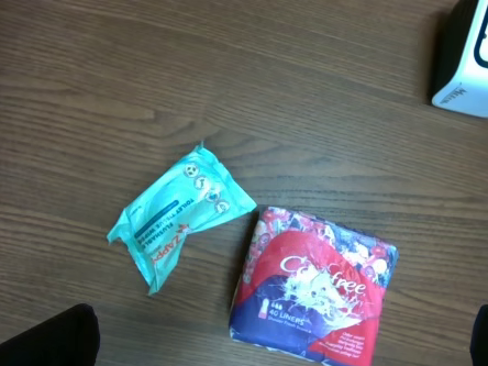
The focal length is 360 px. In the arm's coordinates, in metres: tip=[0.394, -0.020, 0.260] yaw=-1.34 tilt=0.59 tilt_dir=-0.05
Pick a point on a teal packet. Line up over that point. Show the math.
Teal packet: pixel (195, 198)
Spot straight below the gripper: (226, 260)
Error right in the image ≈ -0.032 m
Error up in the image ≈ 0.058 m
Image right, in the arm's axes = (cos(yaw), sin(yaw)) = (cos(-1.34), sin(-1.34)) = (0.229, -0.973)
Image up, in the arm's axes = (-sin(yaw), cos(yaw)) = (0.973, 0.229)
Move = error right × image right + error up × image up = -0.032 × (0.229, -0.973) + 0.058 × (0.973, 0.229) = (0.049, 0.044) m
Goal = tip + move = (0.394, -0.020) + (0.049, 0.044) = (0.443, 0.024) m
Distance to move = √(0.049² + 0.044²) = 0.066 m
Lined up to begin with (within 0.02 m)? 0.066 ≥ 0.02, so no
